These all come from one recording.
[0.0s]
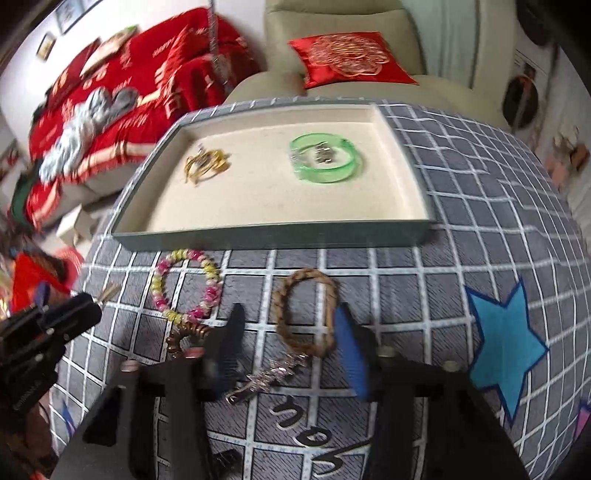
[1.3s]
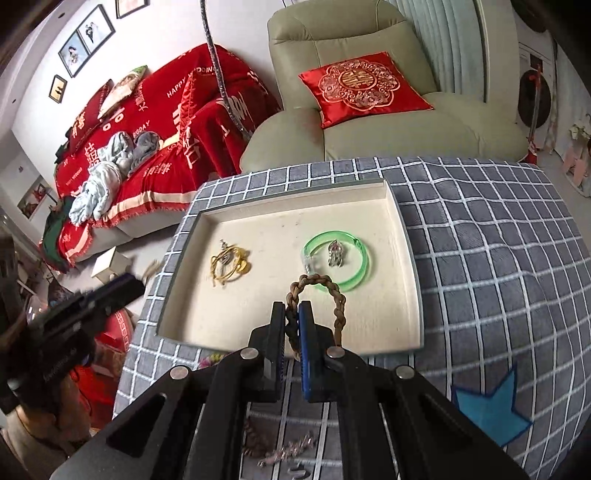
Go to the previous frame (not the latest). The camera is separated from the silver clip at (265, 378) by 5 inches.
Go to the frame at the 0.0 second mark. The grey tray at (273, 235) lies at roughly 6 inches from the camera.
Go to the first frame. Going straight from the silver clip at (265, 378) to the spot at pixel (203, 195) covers 7 inches.
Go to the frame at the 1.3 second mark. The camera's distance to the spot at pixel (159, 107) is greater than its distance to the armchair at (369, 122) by 20 inches.
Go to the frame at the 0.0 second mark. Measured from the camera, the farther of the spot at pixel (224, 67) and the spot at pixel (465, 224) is the spot at pixel (224, 67).
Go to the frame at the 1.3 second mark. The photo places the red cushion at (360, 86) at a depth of 24 inches.
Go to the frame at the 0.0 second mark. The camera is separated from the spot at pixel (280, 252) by 7 inches.
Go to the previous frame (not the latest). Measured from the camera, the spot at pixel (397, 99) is 20 inches away.
